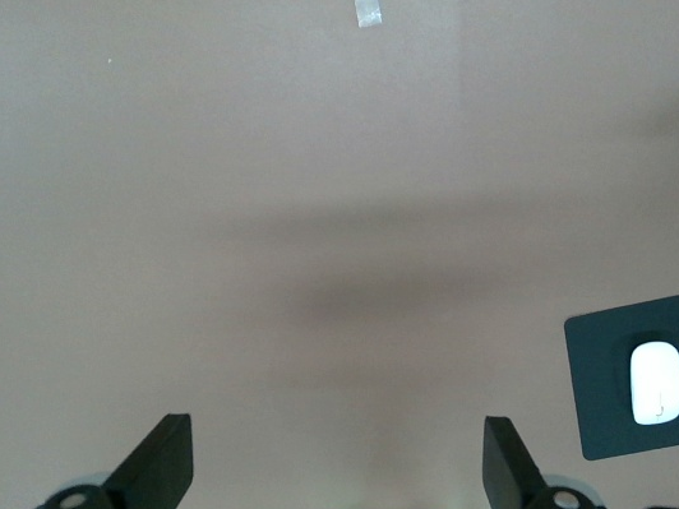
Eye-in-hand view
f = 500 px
depth of the spot at [181, 237]
Answer in cm.
58.7
depth of the spot at [520, 119]
Answer in cm.
51.1
What's the spatial distance between the spot at [610, 283] and the spot at [181, 237], in cm?
50.1
Estimate how far from the lens the spot at [218, 345] is. Answer in cm.
62.5
